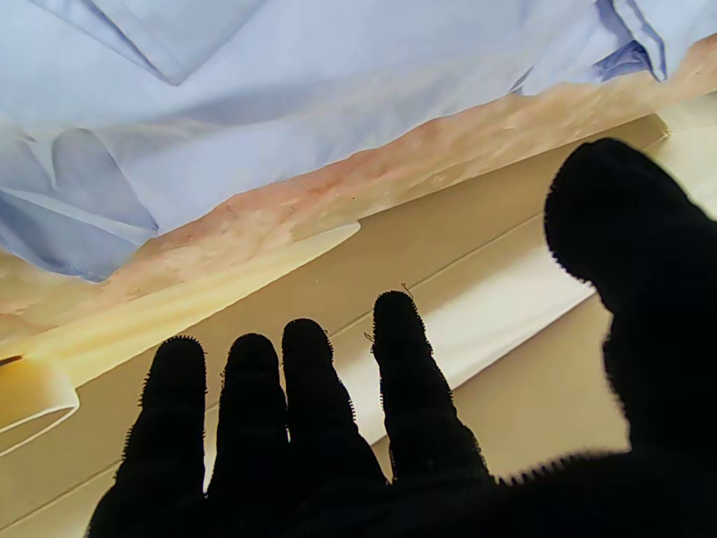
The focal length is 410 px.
Q1. Point (406,119) is how far from the camera?
A) 5.4 centimetres
B) 13.6 centimetres
C) 8.5 centimetres
D) 21.7 centimetres
A1. D

Q2. How much distance lies between point (565,116) and point (578,326), point to point?
A) 17.5 centimetres
B) 44.7 centimetres
C) 28.0 centimetres
A2. A

Q3. Need depth of point (490,241) from the camera.
A) 66.1 centimetres
B) 19.8 centimetres
C) 36.2 centimetres
A3. C

Q4. Which is nearest the camera out of point (578,326) and point (512,453)?
A) point (578,326)
B) point (512,453)
A4. B

Q5. Kindly provide the distance between point (512,453) and point (406,119).
A) 23.1 centimetres
B) 33.2 centimetres
A5. A

Q6. Say the depth of point (432,175).
A) 15.2 centimetres
B) 73.5 centimetres
C) 33.5 centimetres
A6. C

